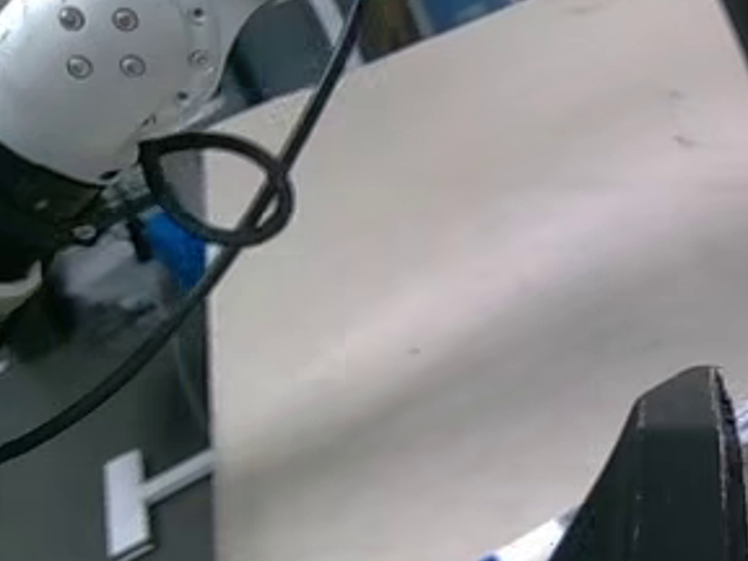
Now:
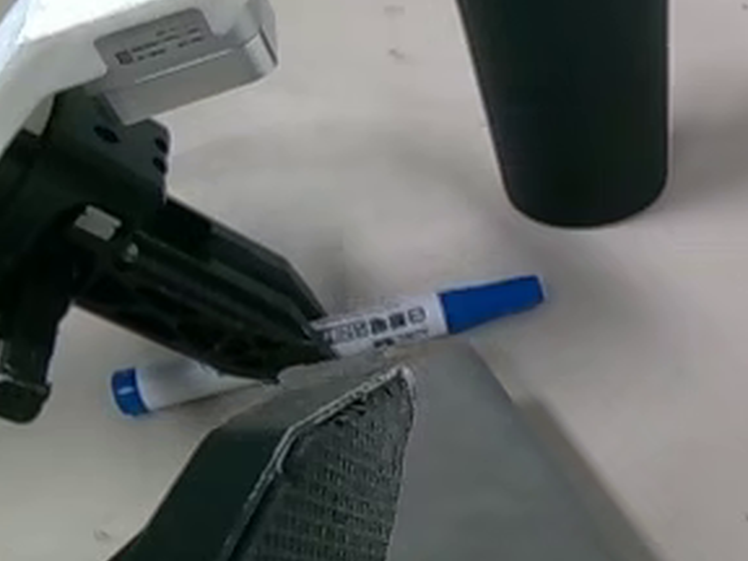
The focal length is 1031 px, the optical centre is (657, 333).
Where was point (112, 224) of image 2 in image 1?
moved
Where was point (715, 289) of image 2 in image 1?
out of view
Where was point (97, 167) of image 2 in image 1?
moved
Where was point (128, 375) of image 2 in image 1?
moved
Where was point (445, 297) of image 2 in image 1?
out of view
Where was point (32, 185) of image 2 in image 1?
moved
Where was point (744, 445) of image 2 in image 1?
out of view
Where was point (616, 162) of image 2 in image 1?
out of view
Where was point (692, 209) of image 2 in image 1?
out of view
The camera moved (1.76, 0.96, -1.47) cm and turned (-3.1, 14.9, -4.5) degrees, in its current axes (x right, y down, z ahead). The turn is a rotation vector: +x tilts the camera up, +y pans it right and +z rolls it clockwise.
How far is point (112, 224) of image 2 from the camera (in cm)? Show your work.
Match in image 1: it moved, so can't triangulate
Depth ~ 25.3 cm
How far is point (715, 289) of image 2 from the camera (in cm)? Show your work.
Match in image 1: out of view, so can't triangulate
Depth ~ 32.1 cm
